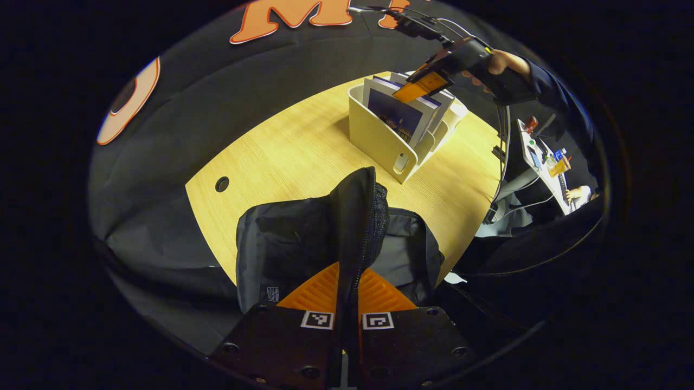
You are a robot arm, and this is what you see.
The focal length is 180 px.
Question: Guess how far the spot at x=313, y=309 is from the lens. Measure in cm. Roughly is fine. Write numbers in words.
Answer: Eight centimetres

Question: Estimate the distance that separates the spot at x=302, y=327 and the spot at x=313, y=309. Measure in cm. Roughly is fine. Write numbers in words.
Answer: Two centimetres

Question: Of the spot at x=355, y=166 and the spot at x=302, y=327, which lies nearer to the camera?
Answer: The spot at x=302, y=327

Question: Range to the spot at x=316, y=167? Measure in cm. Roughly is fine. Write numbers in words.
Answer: Forty-seven centimetres

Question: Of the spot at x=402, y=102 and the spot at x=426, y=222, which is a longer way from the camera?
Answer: The spot at x=426, y=222

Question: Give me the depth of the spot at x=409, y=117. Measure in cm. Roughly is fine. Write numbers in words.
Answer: Thirty centimetres

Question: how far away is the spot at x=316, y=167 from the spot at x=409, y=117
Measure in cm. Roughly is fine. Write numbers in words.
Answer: Twenty-nine centimetres

